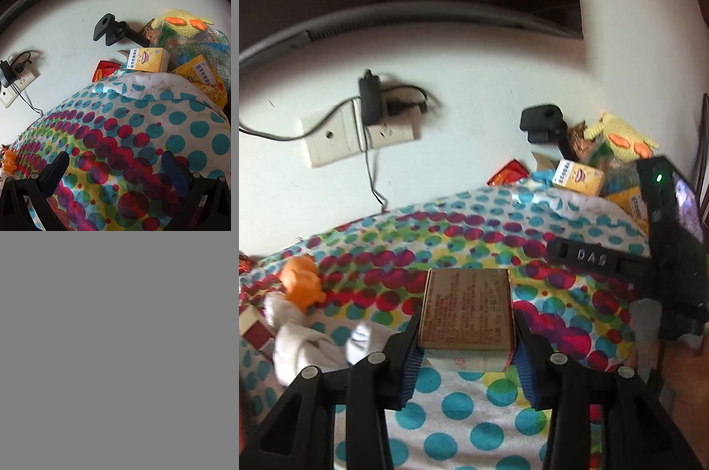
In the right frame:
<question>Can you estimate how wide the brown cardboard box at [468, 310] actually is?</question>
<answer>That'd be about 4.1cm.</answer>
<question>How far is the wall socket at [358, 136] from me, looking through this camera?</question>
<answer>29.8cm.</answer>
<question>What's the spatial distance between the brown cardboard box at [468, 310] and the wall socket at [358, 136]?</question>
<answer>Roughly 32.7cm.</answer>
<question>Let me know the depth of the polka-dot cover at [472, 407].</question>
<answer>Somewhere near 15.6cm.</answer>
